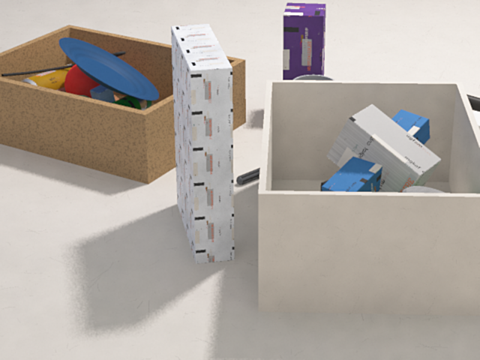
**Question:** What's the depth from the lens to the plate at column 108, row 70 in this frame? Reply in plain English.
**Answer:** From the lens, the plate at column 108, row 70 is about 1.96 metres away.

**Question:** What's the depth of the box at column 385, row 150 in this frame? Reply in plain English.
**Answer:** From the lens, the box at column 385, row 150 is about 1.51 metres away.

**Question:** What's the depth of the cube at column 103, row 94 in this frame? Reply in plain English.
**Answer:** From the lens, the cube at column 103, row 94 is about 1.89 metres away.

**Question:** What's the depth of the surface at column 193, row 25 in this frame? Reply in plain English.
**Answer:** From the lens, the surface at column 193, row 25 is about 1.60 metres away.

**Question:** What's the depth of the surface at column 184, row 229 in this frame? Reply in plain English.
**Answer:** From the lens, the surface at column 184, row 229 is about 1.65 metres away.

